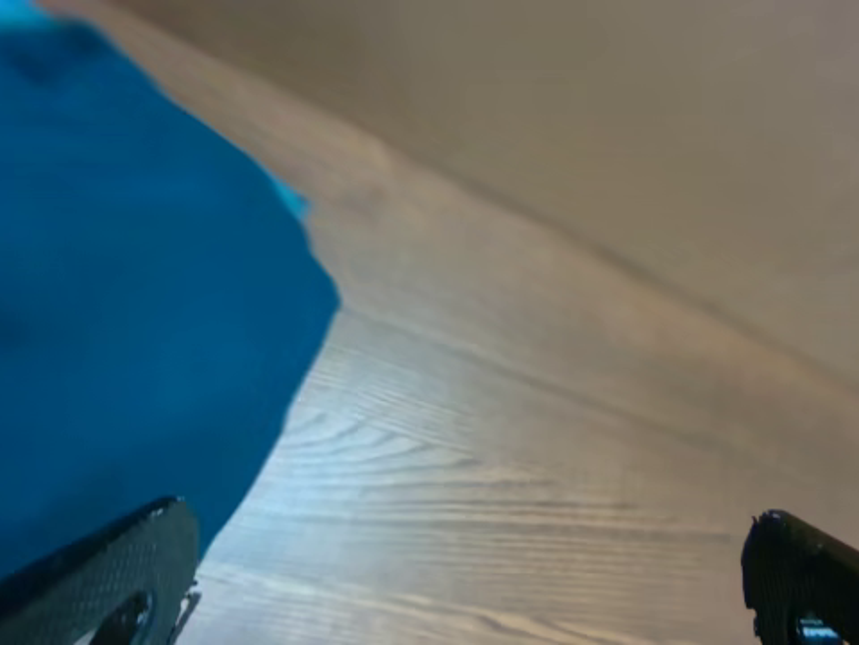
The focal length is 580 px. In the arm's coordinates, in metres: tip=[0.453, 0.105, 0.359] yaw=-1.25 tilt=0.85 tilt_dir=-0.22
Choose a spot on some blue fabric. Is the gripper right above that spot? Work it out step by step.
Blue fabric: at (120, 296)
Going straight down, the gripper lands at: (226, 485)
Gap right in the image ≈ -0.062 m
Gap up in the image ≈ 0.090 m
Image right, in the arm's axes = (cos(yaw), sin(yaw)) = (cos(-1.25), sin(-1.25)) = (0.315, -0.949)
Image up, in the arm's axes = (-sin(yaw), cos(yaw)) = (0.949, 0.315)
Move = gap right · image right + gap up · image up = -0.062 · (0.315, -0.949) + 0.090 · (0.949, 0.315) = (0.066, 0.087) m
Target = tip + move = (0.453, 0.105) + (0.066, 0.087) = (0.519, 0.192) m
Distance to move = √(0.066² + 0.087²) = 0.109 m
Lined up (within 0.02 m)? 0.109 ≥ 0.02, so no
